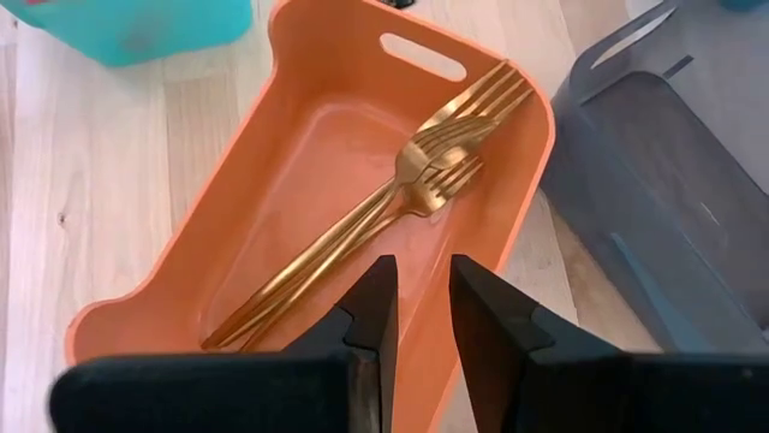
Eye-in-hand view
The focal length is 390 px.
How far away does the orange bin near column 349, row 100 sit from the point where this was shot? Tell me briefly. 252 mm from the camera.
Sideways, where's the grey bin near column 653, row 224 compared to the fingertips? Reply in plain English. 117 mm right to line up with the grey bin near column 653, row 224.
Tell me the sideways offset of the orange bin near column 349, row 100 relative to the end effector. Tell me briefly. Approximately 33 mm left.
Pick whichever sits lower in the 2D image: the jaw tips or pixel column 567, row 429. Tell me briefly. Pixel column 567, row 429 is lower in the 2D image.
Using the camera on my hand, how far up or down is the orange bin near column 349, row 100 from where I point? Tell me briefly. Estimate: 37 mm up.
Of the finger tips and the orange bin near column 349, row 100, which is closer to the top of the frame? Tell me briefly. The orange bin near column 349, row 100 is nearer the top of the frame than the finger tips.
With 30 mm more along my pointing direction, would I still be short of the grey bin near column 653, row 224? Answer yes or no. yes
